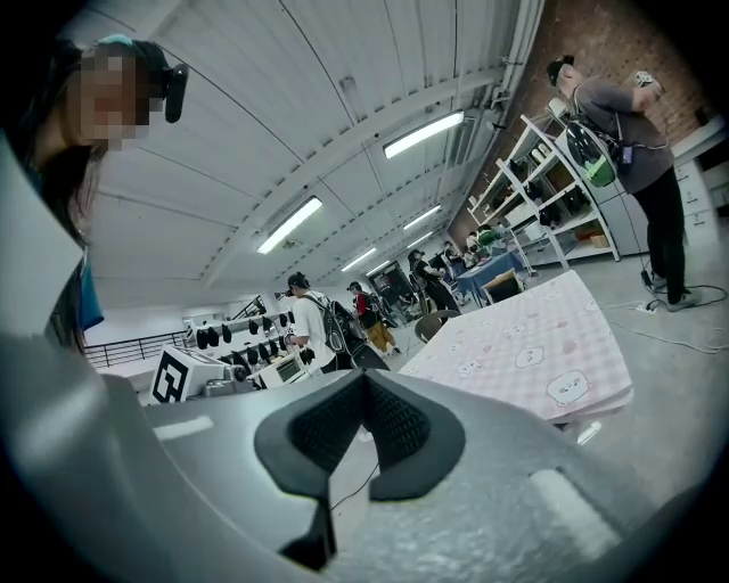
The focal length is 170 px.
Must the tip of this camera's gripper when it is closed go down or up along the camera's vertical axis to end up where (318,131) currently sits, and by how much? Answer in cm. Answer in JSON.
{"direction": "up", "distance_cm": 164.2}

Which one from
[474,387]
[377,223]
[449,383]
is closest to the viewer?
[474,387]

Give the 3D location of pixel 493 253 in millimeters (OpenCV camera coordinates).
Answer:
(2318, -583, 2715)

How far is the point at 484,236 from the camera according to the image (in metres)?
2.641

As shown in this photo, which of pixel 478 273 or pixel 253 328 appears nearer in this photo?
pixel 478 273

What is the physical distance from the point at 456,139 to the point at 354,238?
303.0cm

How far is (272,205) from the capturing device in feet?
6.023

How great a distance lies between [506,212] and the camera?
9.001ft

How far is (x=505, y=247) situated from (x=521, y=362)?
323.3 centimetres

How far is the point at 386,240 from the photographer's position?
16.248 ft

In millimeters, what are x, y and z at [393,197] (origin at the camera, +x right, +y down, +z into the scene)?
(544, -1787, 3273)

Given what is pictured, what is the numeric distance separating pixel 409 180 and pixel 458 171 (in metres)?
1.492

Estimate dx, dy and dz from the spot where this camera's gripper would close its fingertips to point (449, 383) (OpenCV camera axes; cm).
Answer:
(25.1, 23.6, 33.5)

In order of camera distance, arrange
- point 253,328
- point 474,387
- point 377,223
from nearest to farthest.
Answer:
1. point 474,387
2. point 253,328
3. point 377,223

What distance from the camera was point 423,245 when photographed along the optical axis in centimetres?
526.6

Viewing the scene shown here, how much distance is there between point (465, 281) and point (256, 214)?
111.44 inches

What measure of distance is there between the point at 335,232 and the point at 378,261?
7.064 ft

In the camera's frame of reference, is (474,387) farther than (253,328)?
No

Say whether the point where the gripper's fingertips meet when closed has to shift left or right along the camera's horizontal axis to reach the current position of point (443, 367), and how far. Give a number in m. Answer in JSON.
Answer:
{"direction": "right", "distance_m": 0.277}

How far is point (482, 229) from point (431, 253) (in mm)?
2523

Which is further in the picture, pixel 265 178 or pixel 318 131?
pixel 265 178

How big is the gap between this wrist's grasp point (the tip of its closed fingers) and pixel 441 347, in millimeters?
722

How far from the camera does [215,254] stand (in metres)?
2.128

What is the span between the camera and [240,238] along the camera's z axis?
198.9cm

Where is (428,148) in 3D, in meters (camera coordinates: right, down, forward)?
(1.033, -2.279, 2.344)

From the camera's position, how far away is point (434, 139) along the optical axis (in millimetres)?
2176

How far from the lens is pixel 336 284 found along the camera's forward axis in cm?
523.2
